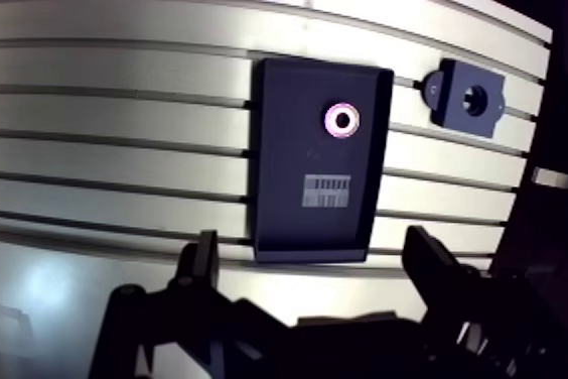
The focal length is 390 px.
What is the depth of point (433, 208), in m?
0.428
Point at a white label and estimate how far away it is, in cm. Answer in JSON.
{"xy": [325, 187], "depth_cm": 40.2}
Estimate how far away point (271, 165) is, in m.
0.390
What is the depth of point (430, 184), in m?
0.417
